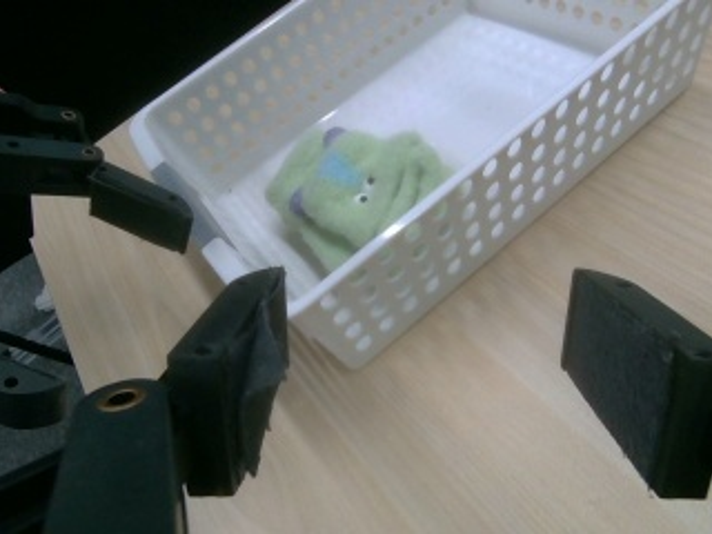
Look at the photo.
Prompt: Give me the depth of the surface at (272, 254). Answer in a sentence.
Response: From the viewpoint of this photo, the surface at (272, 254) is 0.317 metres away.

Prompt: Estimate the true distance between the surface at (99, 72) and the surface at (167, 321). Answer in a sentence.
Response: The surface at (99, 72) and the surface at (167, 321) are 0.840 metres apart.

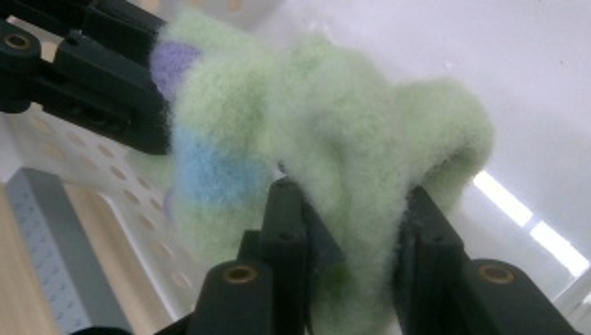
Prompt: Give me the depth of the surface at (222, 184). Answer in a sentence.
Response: From the viewpoint of this photo, the surface at (222, 184) is 0.092 metres away.

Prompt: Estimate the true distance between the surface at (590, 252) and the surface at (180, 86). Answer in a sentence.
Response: The surface at (590, 252) and the surface at (180, 86) are 0.142 metres apart.

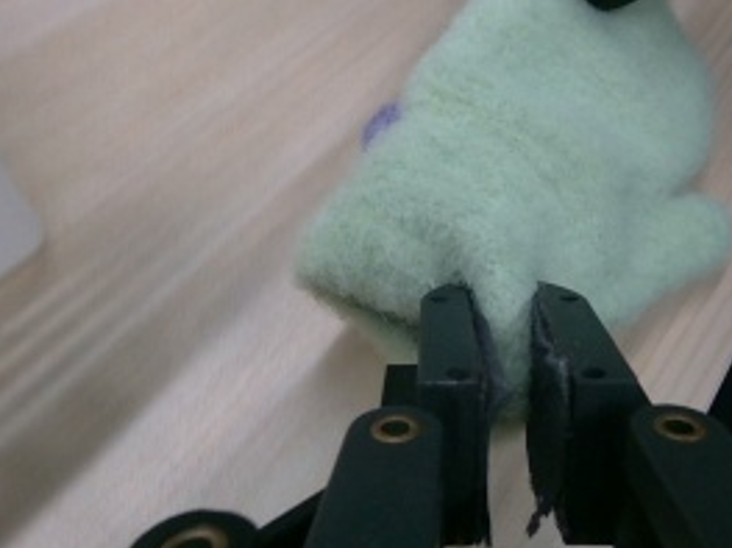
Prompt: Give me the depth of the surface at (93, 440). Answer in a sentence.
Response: From the viewpoint of this photo, the surface at (93, 440) is 0.120 metres away.

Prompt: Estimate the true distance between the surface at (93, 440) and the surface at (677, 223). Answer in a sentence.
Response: The surface at (93, 440) and the surface at (677, 223) are 0.128 metres apart.

